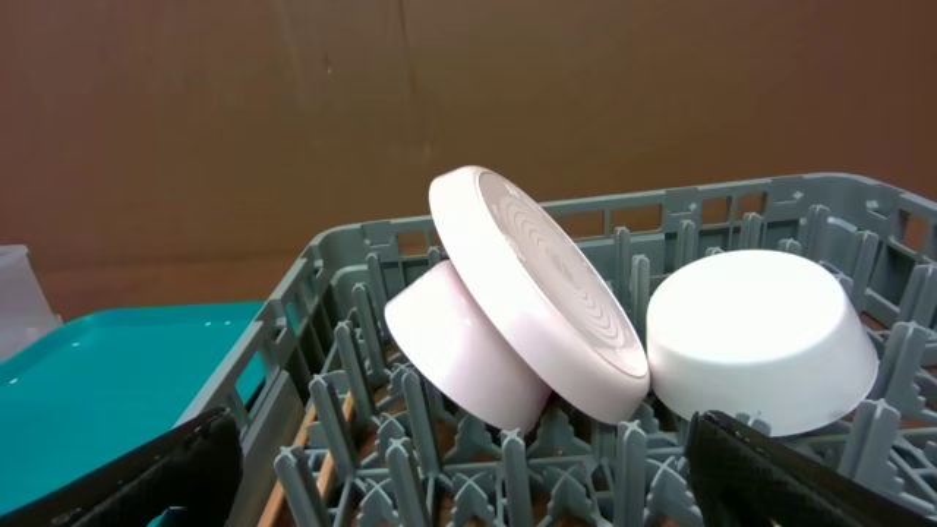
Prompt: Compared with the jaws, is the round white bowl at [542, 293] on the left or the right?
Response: Right.

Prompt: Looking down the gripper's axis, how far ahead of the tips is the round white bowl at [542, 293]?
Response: Roughly 4.9 in.

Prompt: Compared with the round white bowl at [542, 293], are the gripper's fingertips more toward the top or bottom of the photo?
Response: Bottom.

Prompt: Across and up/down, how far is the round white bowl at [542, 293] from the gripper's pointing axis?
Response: Right: 1.4 in, down: 1.3 in.

